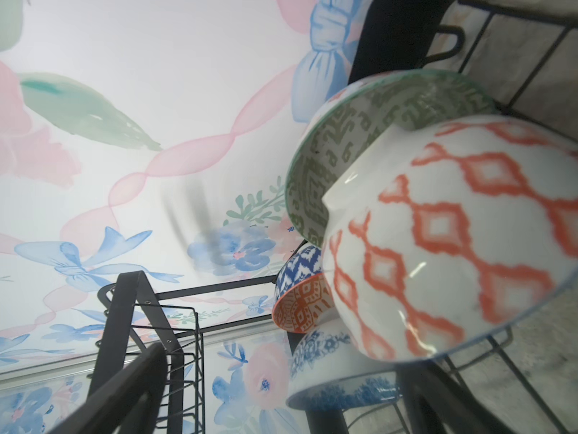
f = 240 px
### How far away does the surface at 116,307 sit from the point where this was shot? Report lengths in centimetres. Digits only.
17.8

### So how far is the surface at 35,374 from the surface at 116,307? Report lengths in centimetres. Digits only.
67.6

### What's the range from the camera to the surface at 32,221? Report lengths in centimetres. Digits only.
24.6

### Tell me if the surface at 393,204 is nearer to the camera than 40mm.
No.

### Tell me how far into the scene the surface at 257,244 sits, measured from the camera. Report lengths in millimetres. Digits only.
380

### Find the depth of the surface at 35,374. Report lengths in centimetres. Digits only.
55.7

